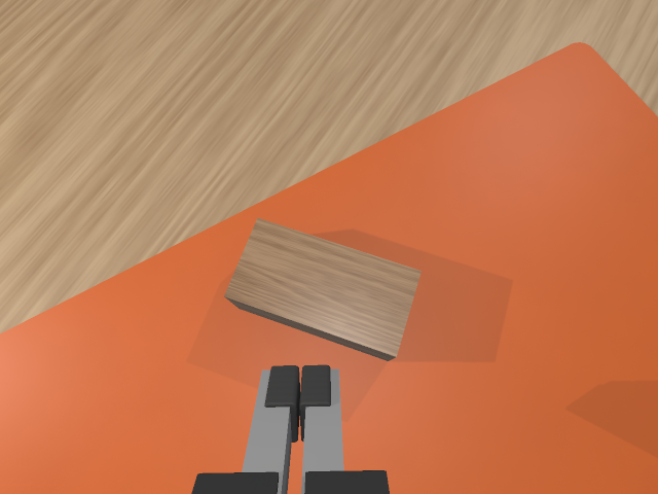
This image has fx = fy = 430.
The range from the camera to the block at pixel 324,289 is 8.7 in.
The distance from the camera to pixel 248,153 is 11.3 in.
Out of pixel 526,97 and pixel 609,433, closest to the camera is pixel 609,433.
